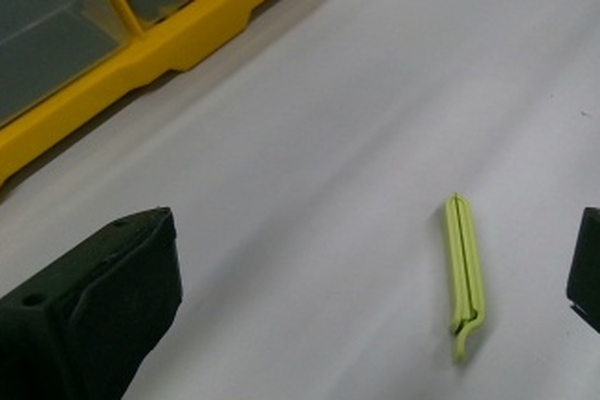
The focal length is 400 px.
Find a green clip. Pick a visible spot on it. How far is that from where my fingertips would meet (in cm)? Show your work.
Where the fingertips would meet: pixel (382, 227), depth: about 11.2 cm
Green clip: pixel (465, 270), depth: about 15.5 cm
Ahead = object depth - fingertip depth = 15.5 - 11.2 = 4.3 cm
Right of the fingertips: about 3.6 cm
Down from the fingertips: about 1.8 cm
Total distance = sqrt(ahead^2 + right^2 + down^2) = sqrt(4.3^2 + 3.6^2 + 1.8^2) = 5.9 cm
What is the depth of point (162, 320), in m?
0.08
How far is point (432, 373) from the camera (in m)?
0.15
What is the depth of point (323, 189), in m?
0.19
